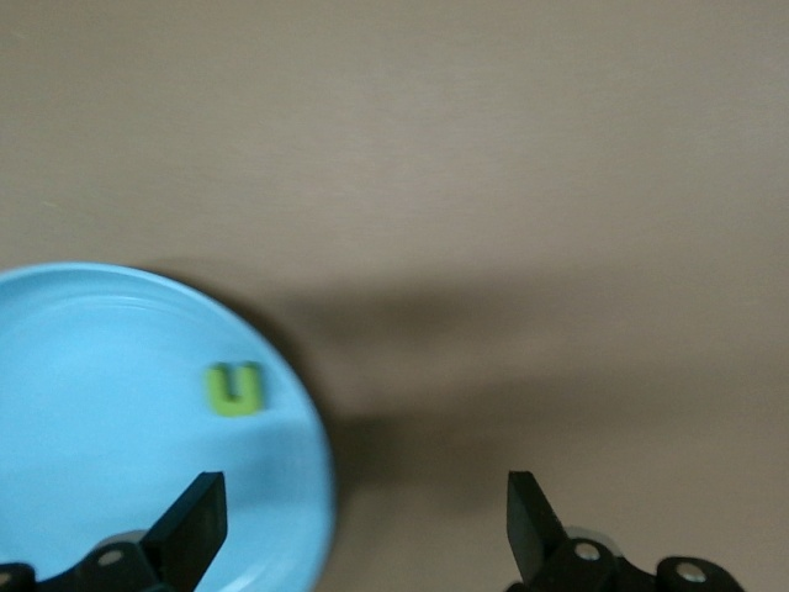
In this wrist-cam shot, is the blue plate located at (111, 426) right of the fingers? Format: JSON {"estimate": false}
